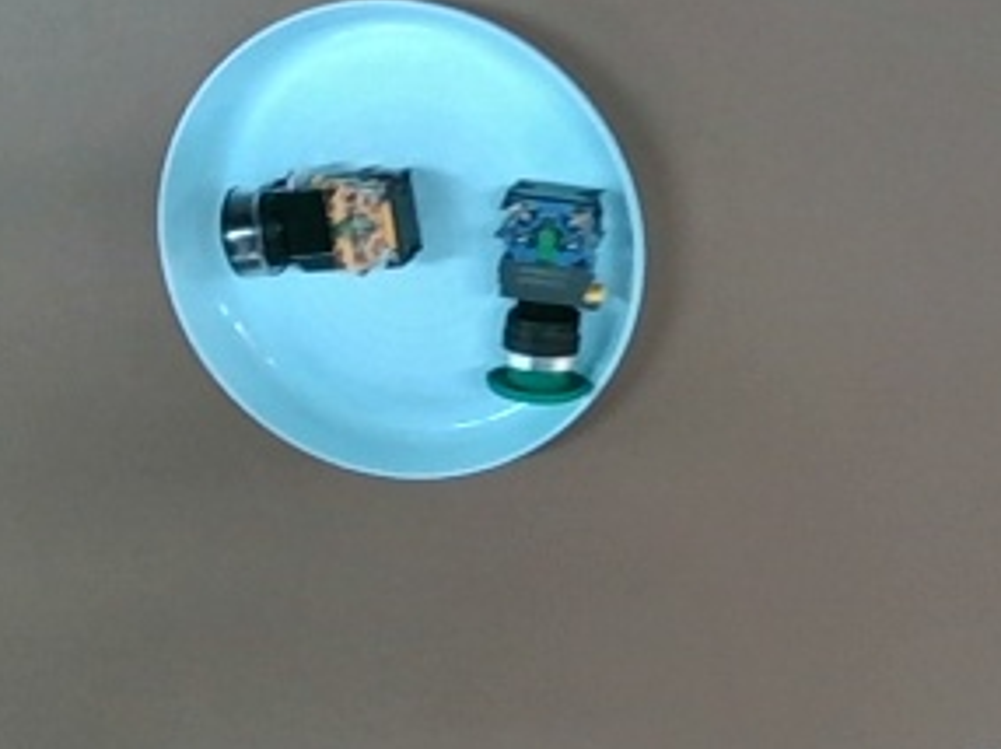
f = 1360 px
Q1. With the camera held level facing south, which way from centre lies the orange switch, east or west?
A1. east

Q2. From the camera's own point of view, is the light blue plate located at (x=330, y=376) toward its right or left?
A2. left

